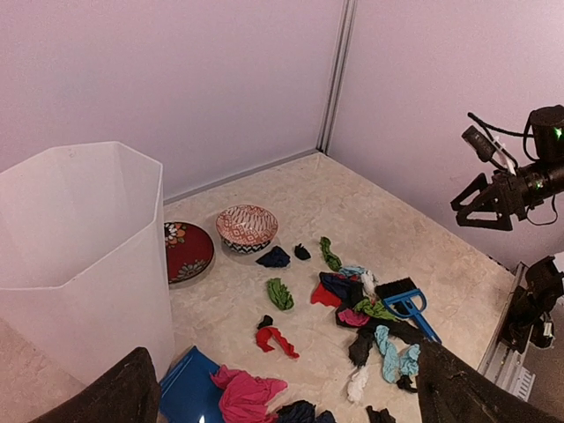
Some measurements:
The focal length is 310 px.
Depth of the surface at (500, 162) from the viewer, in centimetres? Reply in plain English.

The surface at (500, 162) sits 36.4 centimetres from the camera.

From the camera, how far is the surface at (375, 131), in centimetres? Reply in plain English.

The surface at (375, 131) lies at roughly 90.0 centimetres from the camera.

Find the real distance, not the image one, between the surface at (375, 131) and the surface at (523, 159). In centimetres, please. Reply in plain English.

Between the surface at (375, 131) and the surface at (523, 159), the distance is 44.5 centimetres.

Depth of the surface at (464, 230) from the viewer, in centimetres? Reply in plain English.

The scene depth at the surface at (464, 230) is 78.1 centimetres.

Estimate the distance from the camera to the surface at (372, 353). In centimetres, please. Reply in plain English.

The distance between the camera and the surface at (372, 353) comes out to 45.1 centimetres.

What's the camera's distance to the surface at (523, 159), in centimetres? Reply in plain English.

From where the picture was taken, the surface at (523, 159) is about 58.7 centimetres away.

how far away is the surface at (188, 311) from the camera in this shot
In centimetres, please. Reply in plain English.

The z-distance from the camera to the surface at (188, 311) is 47.8 centimetres.

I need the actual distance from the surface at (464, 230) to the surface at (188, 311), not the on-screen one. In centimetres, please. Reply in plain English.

Straight-line distance, the surface at (464, 230) to the surface at (188, 311): 74.4 centimetres.

